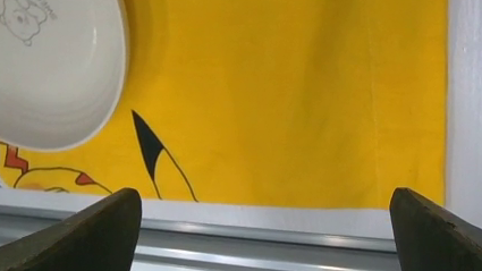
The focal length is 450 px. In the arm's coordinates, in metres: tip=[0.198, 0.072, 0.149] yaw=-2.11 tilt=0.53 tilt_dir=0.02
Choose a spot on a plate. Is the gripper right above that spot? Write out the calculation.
Plate: at (19, 26)
Going straight down, the gripper lands at: (335, 75)
Offset right in the picture ~ -0.231 m
Offset up in the picture ~ 0.014 m
Picture right, in the arm's axes = (cos(yaw), sin(yaw)) = (cos(-2.11), sin(-2.11)) = (-0.513, -0.858)
Picture up, in the arm's axes = (-sin(yaw), cos(yaw)) = (0.858, -0.513)
Move = offset right * picture right + offset up * picture up = -0.231 * (-0.513, -0.858) + 0.014 * (0.858, -0.513) = (0.131, 0.191) m
Target = tip + move = (0.198, 0.072) + (0.131, 0.191) = (0.329, 0.263) m
Distance to move = sqrt(0.131**2 + 0.191**2) = 0.232 m
Lined up (within 0.02 m)? 0.232 >= 0.02, so no
